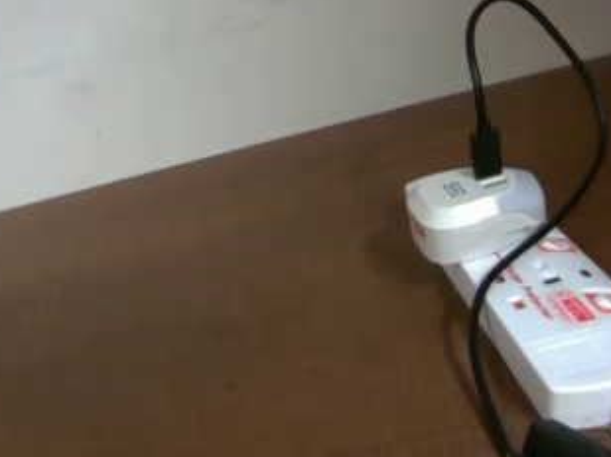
(1) I need the length of the white adapter located at <474, 215>.
Solution: 71 mm
(2) check: width of the white adapter located at <474, 215> < 22 mm? True or false?
Solution: false
